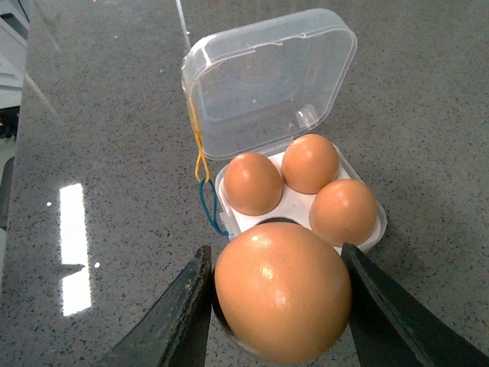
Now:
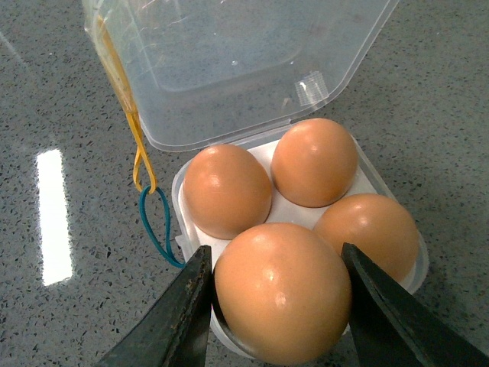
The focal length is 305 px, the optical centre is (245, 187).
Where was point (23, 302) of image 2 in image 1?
[112, 266]
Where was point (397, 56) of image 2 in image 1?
[374, 89]
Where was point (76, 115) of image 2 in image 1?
[136, 141]
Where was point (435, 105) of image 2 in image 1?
[404, 124]
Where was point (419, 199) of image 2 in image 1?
[390, 191]
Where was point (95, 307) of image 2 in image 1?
[162, 269]
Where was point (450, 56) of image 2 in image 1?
[415, 88]
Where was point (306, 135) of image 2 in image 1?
[303, 145]
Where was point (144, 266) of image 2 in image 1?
[194, 242]
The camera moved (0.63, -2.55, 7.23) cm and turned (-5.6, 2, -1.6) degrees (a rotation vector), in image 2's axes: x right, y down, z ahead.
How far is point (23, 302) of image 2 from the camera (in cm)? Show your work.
Same point in image 1: (112, 266)
Lens distortion: small
With the camera's turn undone = (112, 266) rotated by (5.6, -2, 1.6) degrees = (100, 232)
Parallax in x = 100 - 23 = 77 px
Pixels from centre = 100 - 245 = -145 px
Depth = (focal length * move right - pixels from centre * move ahead) / parallax = (305 * 0.63 - (-145) * 7.23) / 77 = (192.15 - (-1048.35)) / 77 = 1240.5 / 77 = 16.1 cm
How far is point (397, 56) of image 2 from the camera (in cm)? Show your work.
Same point in image 1: (374, 89)
Lens distortion: small
With the camera's turn undone = (374, 89) rotated by (5.6, -2, 1.6) degrees = (369, 60)
Parallax in x = 369 - 397 = -28 px
Pixels from centre = 369 - 245 = 124 px
Depth = (focal length * move right - pixels from centre * move ahead) / parallax = (305 * 0.63 - 124 * 7.23) / (-28) = (192.15 - 896.52) / (-28) = -704.37 / (-28) = 25.2 cm
